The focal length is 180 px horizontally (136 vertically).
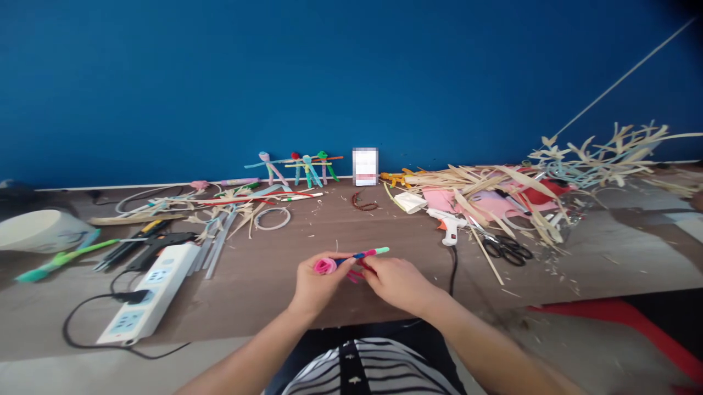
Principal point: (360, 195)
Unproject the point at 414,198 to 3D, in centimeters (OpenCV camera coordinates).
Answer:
(15.3, 1.3, 50.1)

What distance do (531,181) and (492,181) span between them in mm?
91

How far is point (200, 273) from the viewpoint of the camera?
36.5 cm

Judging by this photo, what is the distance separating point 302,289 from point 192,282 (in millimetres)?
283

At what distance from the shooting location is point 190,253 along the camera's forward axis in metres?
0.378

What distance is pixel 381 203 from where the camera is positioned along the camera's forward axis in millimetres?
518

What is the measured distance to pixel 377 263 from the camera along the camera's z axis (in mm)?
269

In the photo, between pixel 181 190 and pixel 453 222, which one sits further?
pixel 181 190

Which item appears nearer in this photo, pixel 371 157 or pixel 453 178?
pixel 371 157

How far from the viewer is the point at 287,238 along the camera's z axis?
42.4cm

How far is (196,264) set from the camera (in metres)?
0.375

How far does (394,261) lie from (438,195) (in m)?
0.360

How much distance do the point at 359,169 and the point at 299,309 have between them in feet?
1.400

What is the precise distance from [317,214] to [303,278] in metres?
0.253

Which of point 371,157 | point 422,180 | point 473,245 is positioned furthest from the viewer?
point 422,180

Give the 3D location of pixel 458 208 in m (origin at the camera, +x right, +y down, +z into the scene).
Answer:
(0.280, 0.049, 0.505)

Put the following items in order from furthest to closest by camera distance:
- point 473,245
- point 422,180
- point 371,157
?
point 422,180 → point 371,157 → point 473,245

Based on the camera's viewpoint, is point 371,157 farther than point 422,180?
No

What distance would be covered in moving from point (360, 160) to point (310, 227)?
0.284 meters

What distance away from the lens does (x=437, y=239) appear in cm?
42.9

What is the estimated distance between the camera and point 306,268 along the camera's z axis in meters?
0.257

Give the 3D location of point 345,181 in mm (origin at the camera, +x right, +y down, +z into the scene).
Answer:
(-47, -60, 590)

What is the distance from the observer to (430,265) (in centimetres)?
38.2
